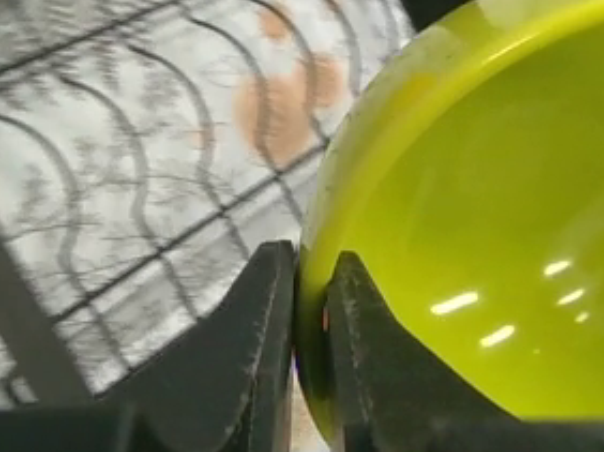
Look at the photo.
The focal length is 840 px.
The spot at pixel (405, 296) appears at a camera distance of 0.18 m.
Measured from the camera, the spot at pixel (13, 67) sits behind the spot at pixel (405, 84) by 0.21 m.
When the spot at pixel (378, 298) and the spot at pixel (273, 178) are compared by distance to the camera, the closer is the spot at pixel (378, 298).
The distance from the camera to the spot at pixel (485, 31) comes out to 0.12 m.
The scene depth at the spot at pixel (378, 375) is 0.09 m.
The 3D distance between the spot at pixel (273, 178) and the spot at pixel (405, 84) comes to 0.28 m.
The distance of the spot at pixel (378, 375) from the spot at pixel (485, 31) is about 0.06 m.
